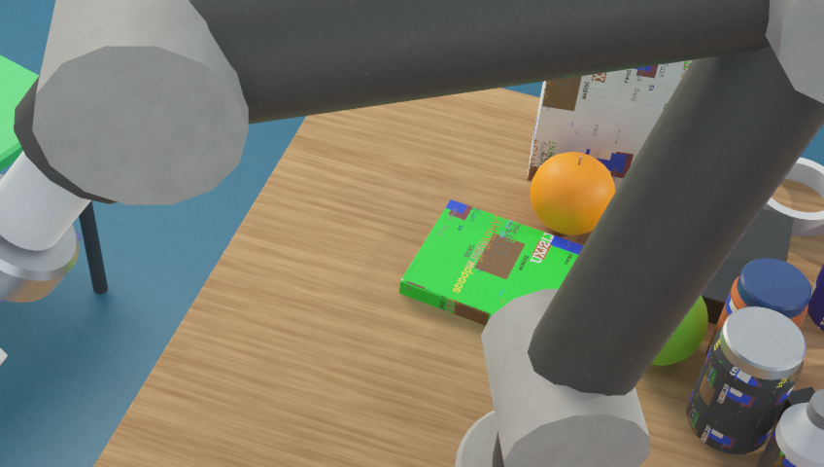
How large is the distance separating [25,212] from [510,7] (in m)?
0.29

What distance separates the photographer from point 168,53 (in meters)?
0.52

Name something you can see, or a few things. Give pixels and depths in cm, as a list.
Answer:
- jar [746, 379]: 88.2 cm

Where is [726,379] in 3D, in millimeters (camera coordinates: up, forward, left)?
(-116, 894, -249)

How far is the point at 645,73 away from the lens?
1.06 meters

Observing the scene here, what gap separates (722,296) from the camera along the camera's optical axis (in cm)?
103.6

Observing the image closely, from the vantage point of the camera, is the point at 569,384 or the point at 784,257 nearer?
the point at 569,384

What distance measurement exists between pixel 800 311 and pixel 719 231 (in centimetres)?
32.3

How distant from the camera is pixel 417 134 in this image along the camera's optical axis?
121.5 centimetres

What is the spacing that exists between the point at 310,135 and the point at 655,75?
368 millimetres

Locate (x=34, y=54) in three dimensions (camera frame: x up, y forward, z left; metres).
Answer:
(0.424, 2.689, 0.898)

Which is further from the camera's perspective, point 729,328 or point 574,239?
point 574,239

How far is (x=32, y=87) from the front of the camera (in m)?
0.59

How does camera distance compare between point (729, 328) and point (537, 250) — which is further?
point (537, 250)

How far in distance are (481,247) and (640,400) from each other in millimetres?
209

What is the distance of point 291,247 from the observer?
1085mm

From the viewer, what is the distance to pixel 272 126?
2564mm

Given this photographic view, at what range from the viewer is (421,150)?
119.7 centimetres
